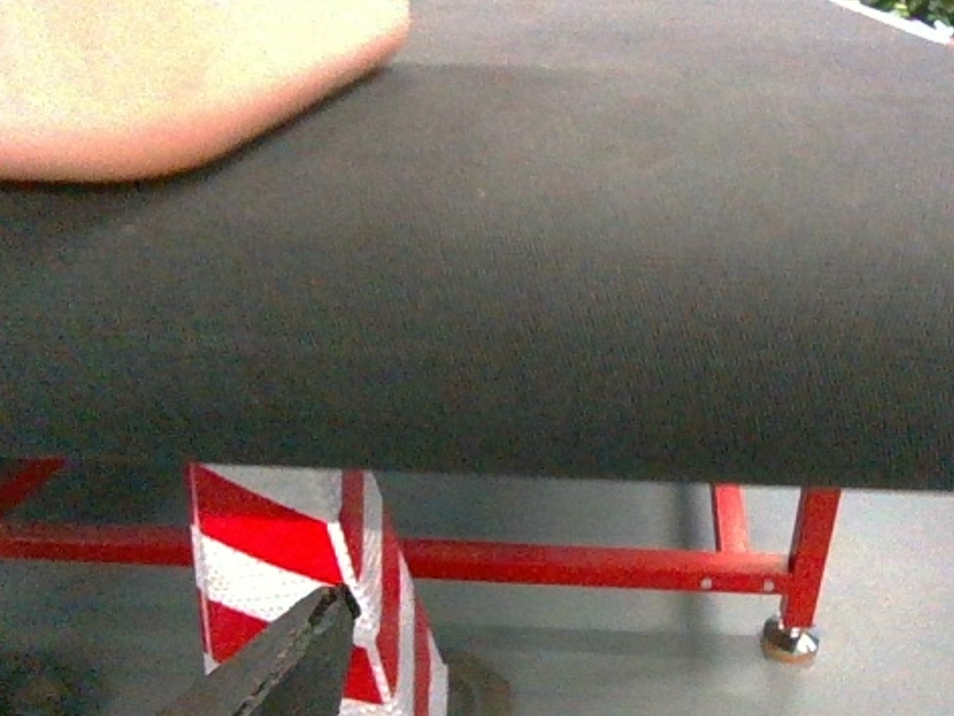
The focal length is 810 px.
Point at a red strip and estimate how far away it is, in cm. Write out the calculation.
Location: (237, 518)
Edges: (195, 497), (336, 562)
Span in the image = √((336 - 195)² + (562 - 497)²) = 155 px
Physical span ≈ 12.0 cm
Distance = focal length × physical span / span in the image = 810 × 12.0 / 155 = 62.7 cm
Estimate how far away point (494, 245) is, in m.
0.235
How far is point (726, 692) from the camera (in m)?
1.056
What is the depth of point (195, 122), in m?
0.253
